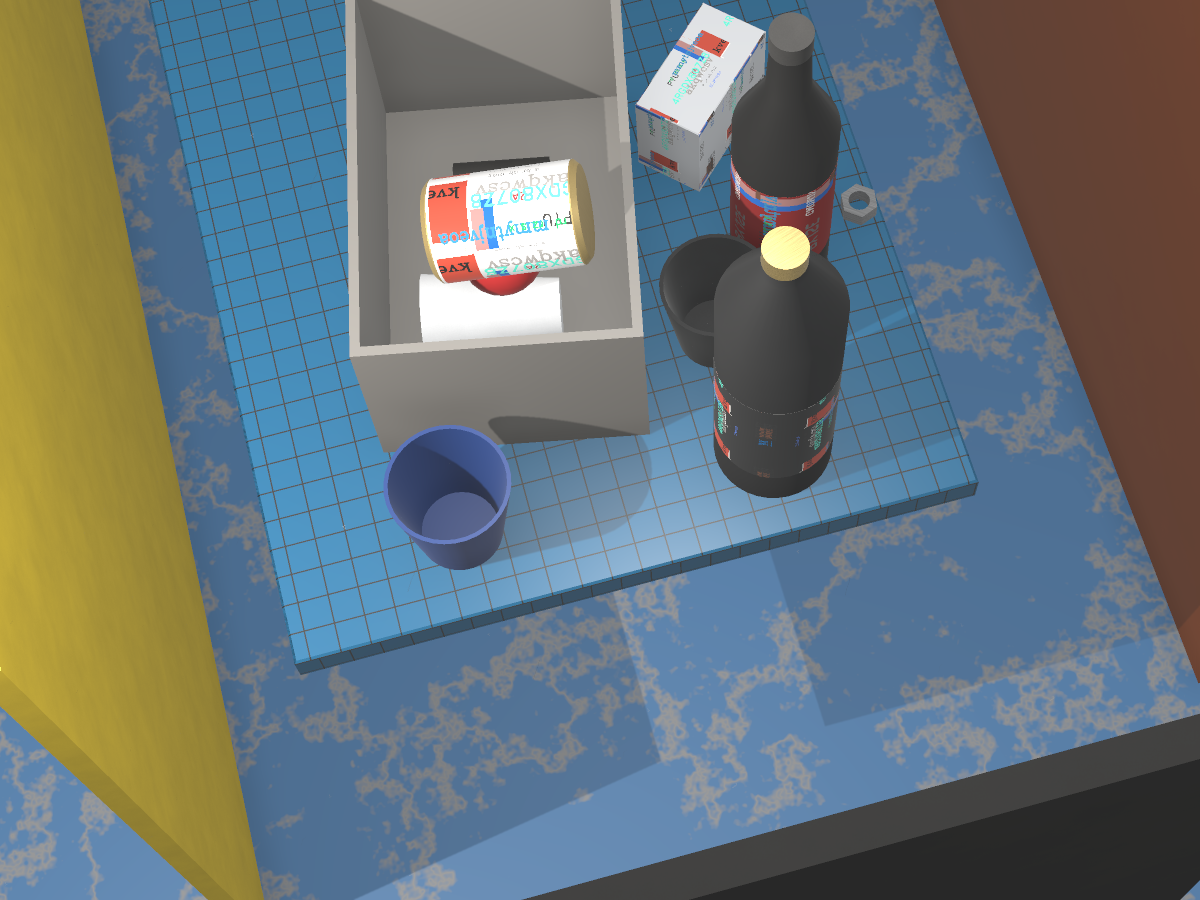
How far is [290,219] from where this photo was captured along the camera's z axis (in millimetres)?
1739

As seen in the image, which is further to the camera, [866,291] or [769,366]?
[866,291]

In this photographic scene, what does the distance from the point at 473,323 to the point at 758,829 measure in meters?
0.90

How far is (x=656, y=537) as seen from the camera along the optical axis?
1622 millimetres

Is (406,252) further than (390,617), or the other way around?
(406,252)

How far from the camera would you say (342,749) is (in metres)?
2.39

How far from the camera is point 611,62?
1.72 m

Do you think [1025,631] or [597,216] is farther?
[1025,631]

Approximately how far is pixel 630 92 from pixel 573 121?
2.09 inches

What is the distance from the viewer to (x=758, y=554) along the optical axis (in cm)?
245.2

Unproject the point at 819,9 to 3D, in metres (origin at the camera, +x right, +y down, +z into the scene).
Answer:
(0.270, -0.542, 2.720)

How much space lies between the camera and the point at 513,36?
5.505ft

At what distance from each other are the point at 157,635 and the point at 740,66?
81.6cm

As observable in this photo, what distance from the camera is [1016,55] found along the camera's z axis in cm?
243.3

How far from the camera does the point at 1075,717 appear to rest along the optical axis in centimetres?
236.4

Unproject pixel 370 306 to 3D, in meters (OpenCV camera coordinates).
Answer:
(-0.164, -0.102, 1.580)

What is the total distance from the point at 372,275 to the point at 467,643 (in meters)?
0.89

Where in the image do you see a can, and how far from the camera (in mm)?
(507, 221), 1509 mm
